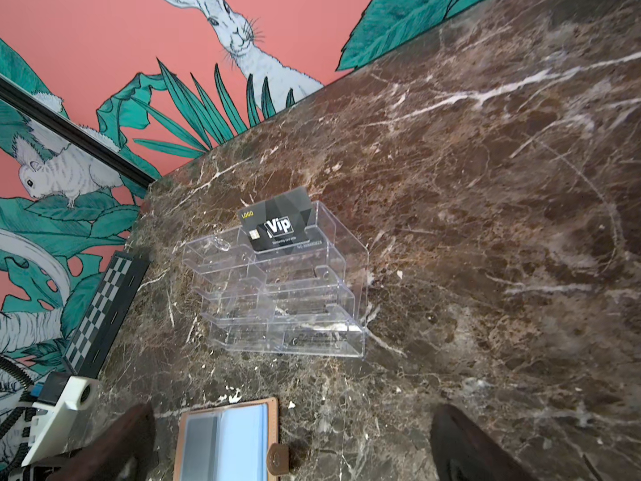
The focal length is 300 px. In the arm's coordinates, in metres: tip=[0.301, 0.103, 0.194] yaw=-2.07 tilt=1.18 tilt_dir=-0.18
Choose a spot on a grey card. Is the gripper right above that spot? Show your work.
Grey card: at (273, 221)
Spot straight below the gripper: (445, 450)
Gap right in the picture ≈ -0.083 m
Gap up in the picture ≈ 0.169 m
Picture right, in the arm's axes = (cos(yaw), sin(yaw)) = (cos(-2.07), sin(-2.07)) = (-0.479, -0.878)
Picture up, in the arm's axes = (-sin(yaw), cos(yaw)) = (0.878, -0.479)
Move = gap right × picture right + gap up × picture up = -0.083 × (-0.479, -0.878) + 0.169 × (0.878, -0.479) = (0.188, -0.008) m
New position = tip + move = (0.301, 0.103) + (0.188, -0.008) = (0.489, 0.095) m
Length of the move = √(0.188² + (-0.008)²) = 0.188 m
Lined up (within 0.02 m)? 0.188 ≥ 0.02, so no
